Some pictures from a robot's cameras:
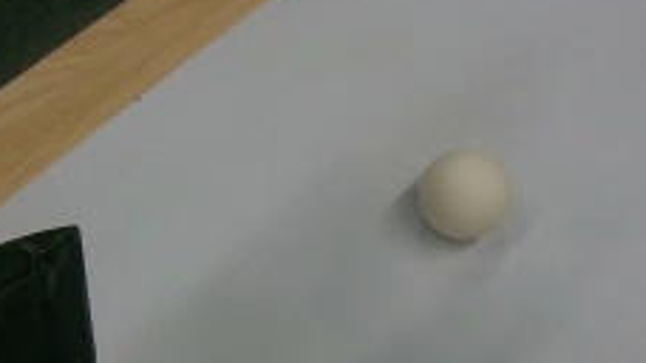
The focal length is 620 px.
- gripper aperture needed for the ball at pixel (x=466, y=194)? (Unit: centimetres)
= 4.0
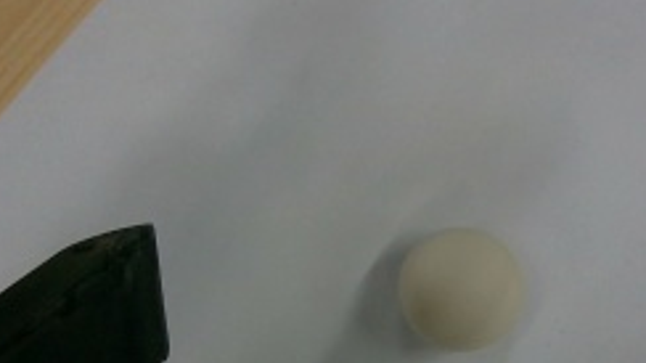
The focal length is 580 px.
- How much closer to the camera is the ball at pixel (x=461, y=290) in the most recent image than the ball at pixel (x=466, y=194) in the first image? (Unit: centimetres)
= 8.7
